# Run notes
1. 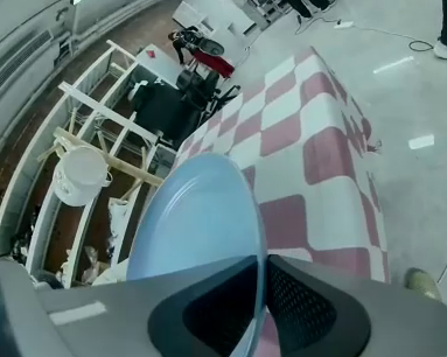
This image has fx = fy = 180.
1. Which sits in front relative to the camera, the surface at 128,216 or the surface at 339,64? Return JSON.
{"value": "surface at 339,64"}
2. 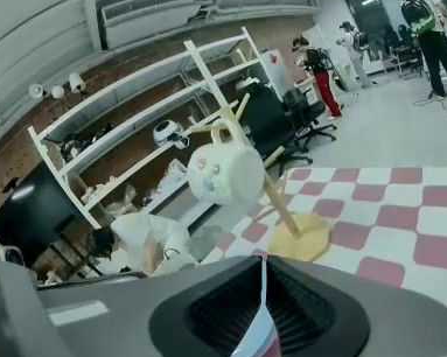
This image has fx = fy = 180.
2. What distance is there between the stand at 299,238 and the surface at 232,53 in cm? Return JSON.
{"value_cm": 333}
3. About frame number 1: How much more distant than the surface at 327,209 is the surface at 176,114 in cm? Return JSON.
{"value_cm": 198}
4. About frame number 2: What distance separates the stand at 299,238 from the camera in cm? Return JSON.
{"value_cm": 38}
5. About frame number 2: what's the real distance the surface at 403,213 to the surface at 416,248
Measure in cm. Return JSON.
{"value_cm": 9}
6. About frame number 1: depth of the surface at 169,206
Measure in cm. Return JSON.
{"value_cm": 22}
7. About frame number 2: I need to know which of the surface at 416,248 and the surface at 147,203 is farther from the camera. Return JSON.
{"value": "surface at 147,203"}
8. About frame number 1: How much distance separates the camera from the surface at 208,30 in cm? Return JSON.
{"value_cm": 407}
